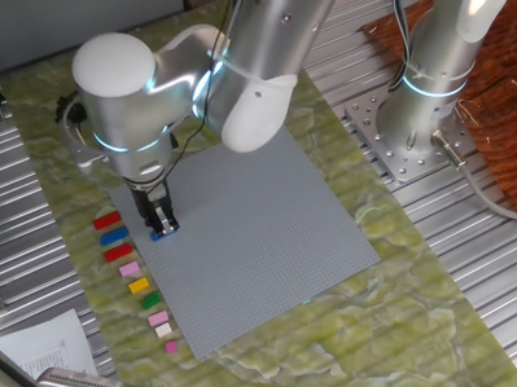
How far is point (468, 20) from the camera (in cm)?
91.4
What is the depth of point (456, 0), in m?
0.893
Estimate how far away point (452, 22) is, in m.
0.937
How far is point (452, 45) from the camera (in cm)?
97.7
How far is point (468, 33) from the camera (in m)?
0.949
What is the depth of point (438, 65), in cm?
101.9
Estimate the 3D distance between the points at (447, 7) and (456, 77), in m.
0.156
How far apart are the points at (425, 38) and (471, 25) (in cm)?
8.8
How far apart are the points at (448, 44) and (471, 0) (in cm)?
10.5
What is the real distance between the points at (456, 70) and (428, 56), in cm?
5.9
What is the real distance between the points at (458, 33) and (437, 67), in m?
0.084
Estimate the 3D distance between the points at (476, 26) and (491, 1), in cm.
4.7
